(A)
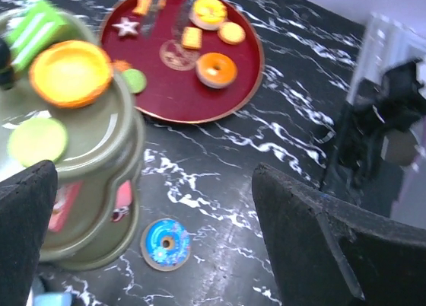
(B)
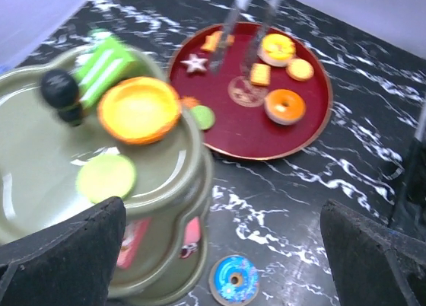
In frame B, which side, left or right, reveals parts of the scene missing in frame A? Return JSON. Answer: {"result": "left"}
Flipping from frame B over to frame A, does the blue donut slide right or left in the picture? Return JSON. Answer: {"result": "left"}
